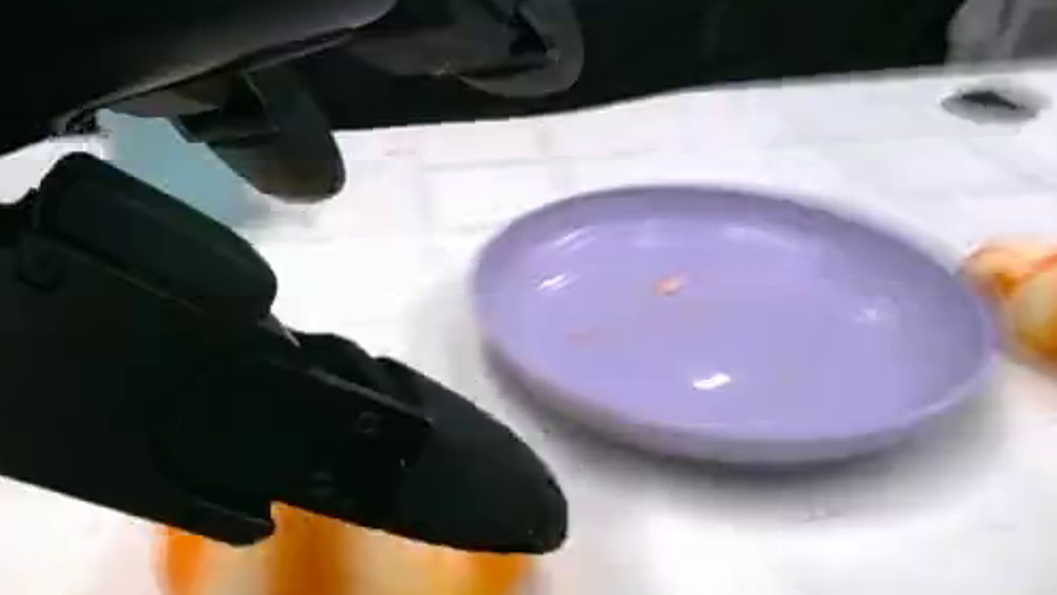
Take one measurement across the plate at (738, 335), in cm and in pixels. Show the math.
Physical span ≈ 18.9 cm
Opposite edges: (469, 288), (993, 369)
Span in pixels = √((993 - 469)² + (369 - 288)²) = 530 px
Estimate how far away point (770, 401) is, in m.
0.309
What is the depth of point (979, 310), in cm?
31.2
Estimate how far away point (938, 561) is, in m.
0.242
